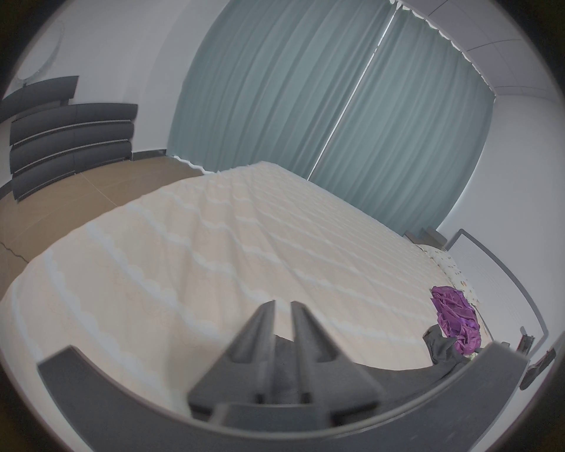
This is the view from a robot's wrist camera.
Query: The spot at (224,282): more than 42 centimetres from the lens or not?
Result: no
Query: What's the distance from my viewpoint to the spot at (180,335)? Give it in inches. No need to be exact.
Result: 4
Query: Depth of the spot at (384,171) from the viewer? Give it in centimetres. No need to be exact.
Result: 126
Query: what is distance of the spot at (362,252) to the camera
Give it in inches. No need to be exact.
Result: 18
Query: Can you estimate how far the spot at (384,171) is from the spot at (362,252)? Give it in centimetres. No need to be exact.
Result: 124
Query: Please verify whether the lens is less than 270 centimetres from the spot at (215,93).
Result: yes
